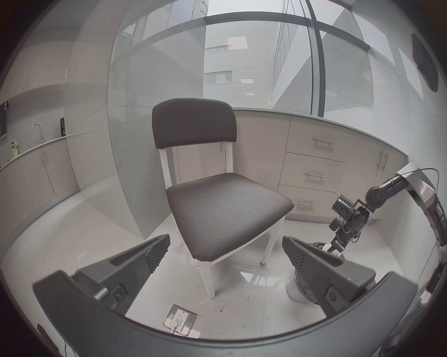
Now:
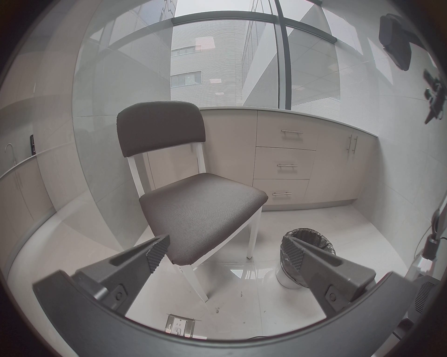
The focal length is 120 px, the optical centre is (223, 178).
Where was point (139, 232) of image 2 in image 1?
[158, 221]
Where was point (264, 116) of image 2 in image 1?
[297, 121]
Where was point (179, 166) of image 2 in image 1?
[206, 163]
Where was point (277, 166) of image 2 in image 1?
[305, 175]
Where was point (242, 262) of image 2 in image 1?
[254, 266]
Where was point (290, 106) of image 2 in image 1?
[322, 113]
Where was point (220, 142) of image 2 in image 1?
[249, 144]
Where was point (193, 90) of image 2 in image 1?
[224, 89]
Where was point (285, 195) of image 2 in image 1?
[309, 205]
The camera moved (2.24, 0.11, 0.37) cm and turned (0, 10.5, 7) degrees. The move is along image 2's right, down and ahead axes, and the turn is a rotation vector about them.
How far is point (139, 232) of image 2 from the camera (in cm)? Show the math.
Match in image 1: (158, 221)
Lens distortion: too large to triangulate
Depth by eye: about 70.3 cm
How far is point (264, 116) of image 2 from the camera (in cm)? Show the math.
Match in image 1: (297, 121)
Lens distortion: too large to triangulate
Depth by eye: about 64.9 cm
